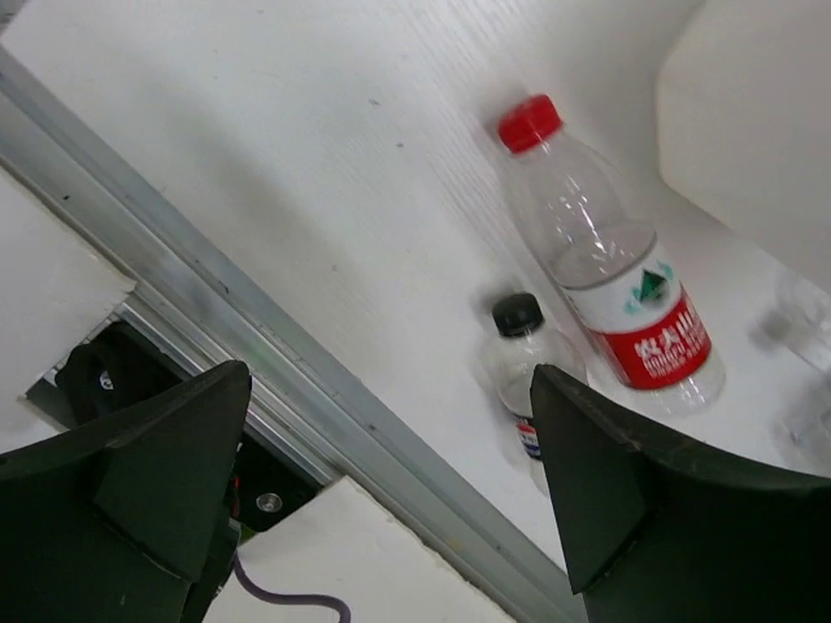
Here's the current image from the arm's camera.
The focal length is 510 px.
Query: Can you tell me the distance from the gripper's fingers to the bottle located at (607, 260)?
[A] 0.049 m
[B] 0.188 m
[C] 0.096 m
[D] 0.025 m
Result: [B]
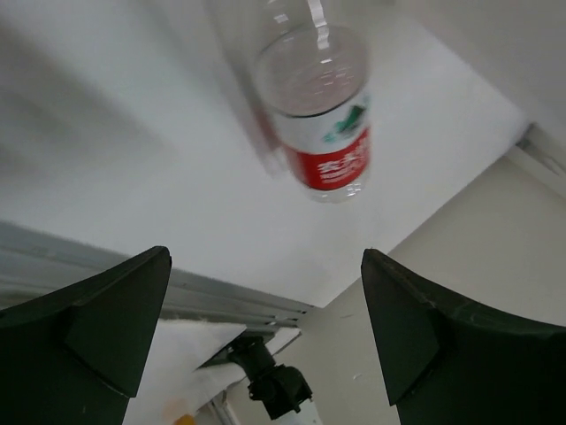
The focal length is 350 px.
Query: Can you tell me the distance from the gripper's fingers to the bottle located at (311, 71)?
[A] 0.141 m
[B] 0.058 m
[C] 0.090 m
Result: [C]
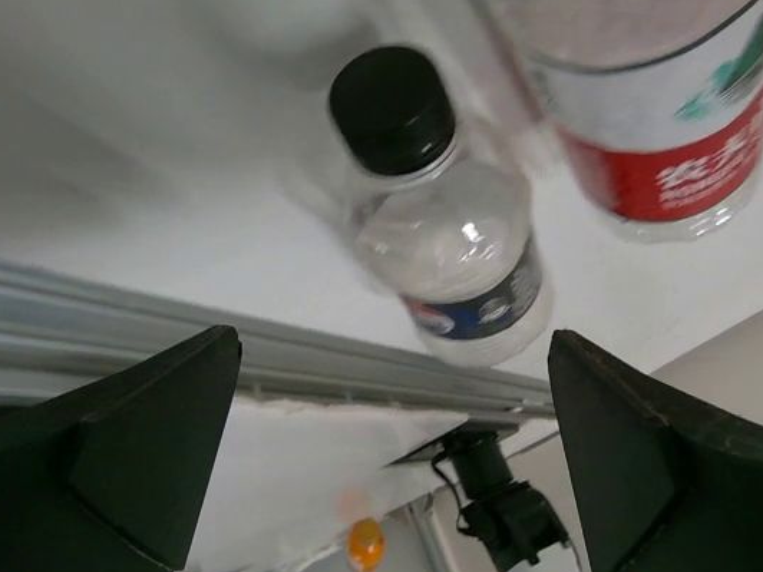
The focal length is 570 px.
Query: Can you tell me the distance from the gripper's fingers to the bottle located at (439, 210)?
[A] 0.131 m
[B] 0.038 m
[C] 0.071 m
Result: [B]
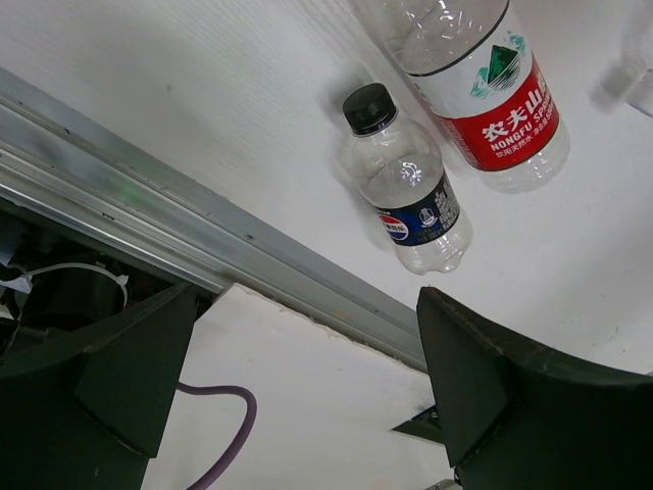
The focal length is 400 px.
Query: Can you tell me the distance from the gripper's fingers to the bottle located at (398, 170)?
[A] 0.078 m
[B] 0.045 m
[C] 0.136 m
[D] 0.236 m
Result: [C]
